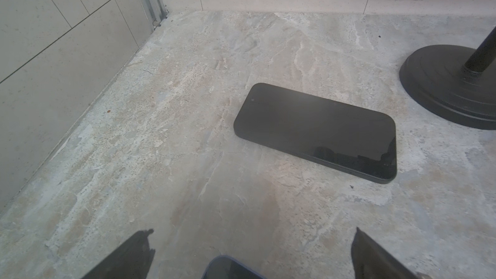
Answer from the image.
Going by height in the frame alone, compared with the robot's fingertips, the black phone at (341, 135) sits higher.
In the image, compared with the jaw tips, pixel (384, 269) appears lower.
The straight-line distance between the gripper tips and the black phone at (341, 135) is 13 centimetres.
